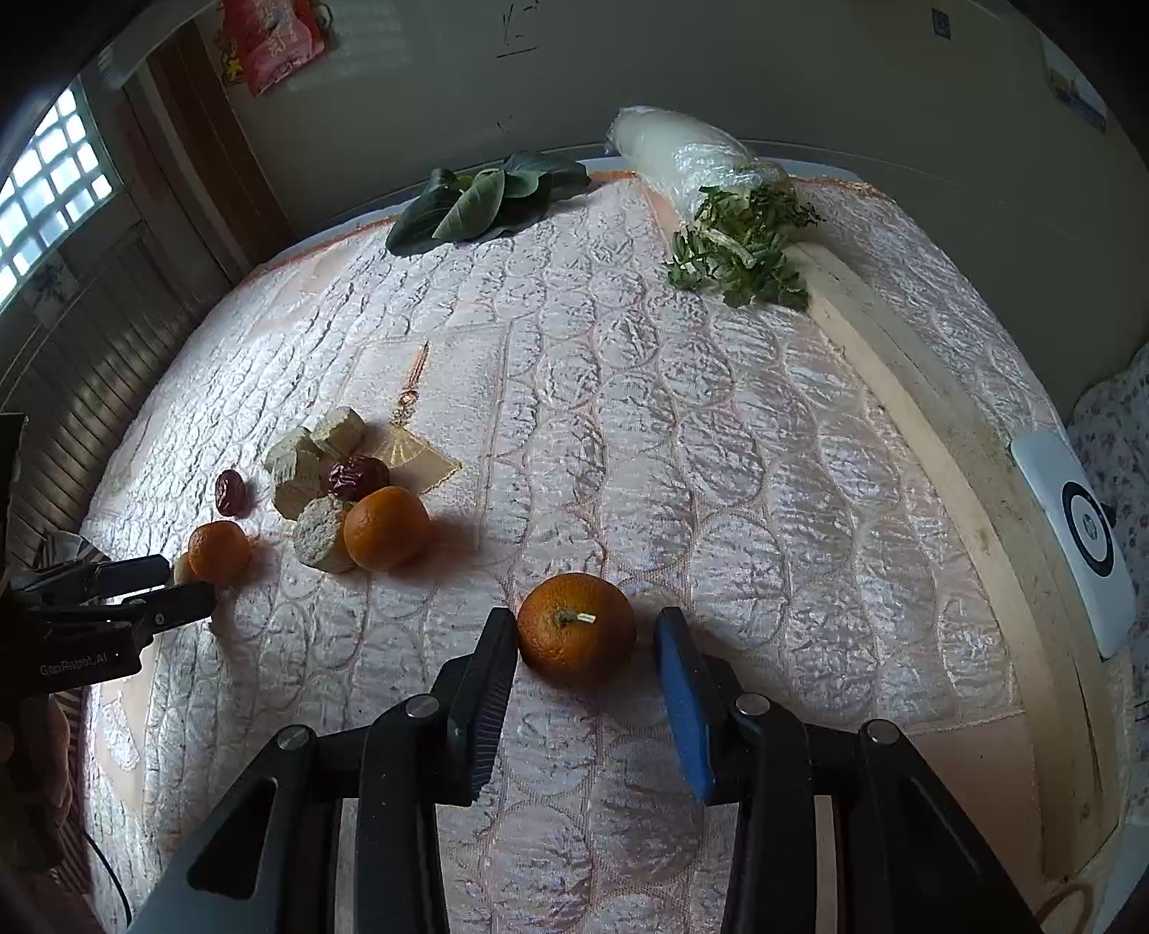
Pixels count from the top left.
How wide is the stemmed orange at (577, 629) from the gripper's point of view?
~3.1 cm
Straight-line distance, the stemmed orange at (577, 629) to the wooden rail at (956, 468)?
~13.6 cm
